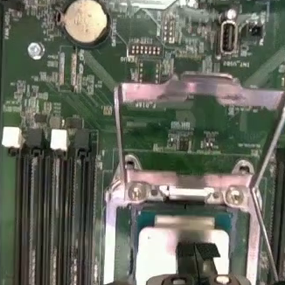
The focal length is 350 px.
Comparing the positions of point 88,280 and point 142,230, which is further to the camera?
point 88,280

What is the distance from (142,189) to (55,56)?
3.00 inches

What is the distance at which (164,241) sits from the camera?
16.1 cm

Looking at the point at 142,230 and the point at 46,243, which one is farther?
the point at 46,243

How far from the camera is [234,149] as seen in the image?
169 millimetres

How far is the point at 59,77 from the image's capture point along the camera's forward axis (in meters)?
0.17

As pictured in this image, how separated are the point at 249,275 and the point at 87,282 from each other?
0.265 ft

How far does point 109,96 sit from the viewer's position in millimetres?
170

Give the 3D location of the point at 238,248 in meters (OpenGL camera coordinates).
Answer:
(0.048, -0.053, -0.171)

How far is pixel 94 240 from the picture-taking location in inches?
6.90

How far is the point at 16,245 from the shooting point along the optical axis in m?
0.18

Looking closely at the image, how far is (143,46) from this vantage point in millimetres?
166

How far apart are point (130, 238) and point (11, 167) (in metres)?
0.07

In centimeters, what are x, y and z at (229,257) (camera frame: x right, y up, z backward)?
(4.3, -5.6, -16.8)

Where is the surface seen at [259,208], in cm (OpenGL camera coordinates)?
(5.8, -3.3, -16.9)

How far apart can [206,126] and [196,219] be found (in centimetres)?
4.5

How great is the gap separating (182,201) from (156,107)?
47 millimetres

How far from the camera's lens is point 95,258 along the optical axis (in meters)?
0.18

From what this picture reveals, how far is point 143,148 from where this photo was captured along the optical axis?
171mm

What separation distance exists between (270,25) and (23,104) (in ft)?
0.41
